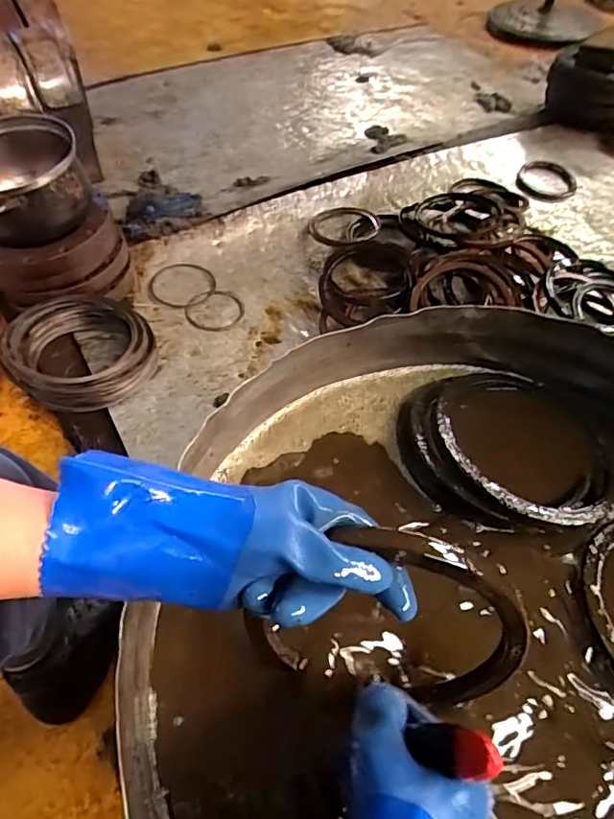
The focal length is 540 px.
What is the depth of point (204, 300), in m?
1.004
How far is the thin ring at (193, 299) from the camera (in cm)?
103.9
